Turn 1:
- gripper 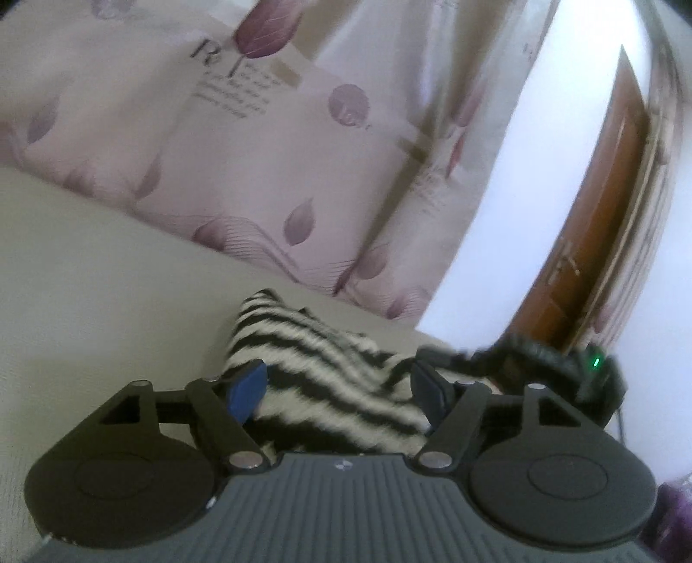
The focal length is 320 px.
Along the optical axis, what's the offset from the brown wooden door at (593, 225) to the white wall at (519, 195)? -236 mm
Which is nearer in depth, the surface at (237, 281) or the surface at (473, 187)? The surface at (237, 281)
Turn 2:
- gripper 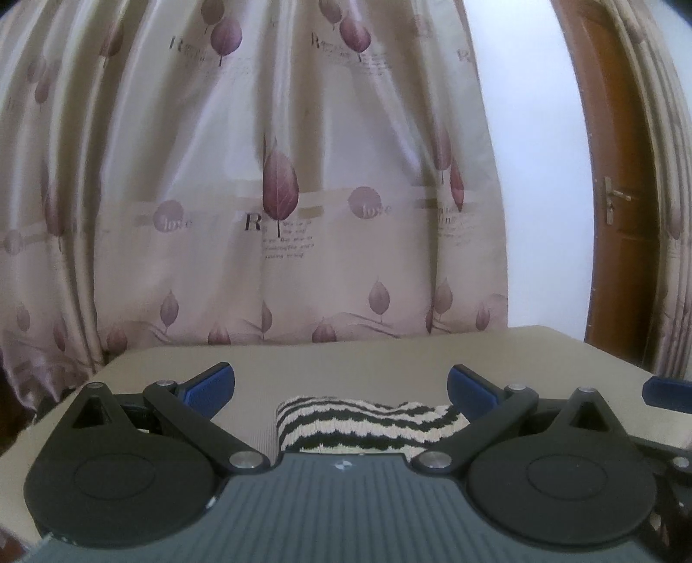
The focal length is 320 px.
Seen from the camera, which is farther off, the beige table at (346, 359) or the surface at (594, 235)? The surface at (594, 235)
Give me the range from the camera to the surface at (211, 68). 611 mm
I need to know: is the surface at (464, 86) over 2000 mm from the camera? No
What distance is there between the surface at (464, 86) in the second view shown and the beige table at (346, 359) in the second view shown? 755 mm
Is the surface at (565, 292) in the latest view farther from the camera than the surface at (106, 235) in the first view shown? Yes
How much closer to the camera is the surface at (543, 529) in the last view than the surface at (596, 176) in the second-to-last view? 842 mm
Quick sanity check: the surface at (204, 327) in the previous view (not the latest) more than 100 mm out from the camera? Yes
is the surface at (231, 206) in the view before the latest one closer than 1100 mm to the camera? Yes
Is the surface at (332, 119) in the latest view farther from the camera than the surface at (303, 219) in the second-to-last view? Yes
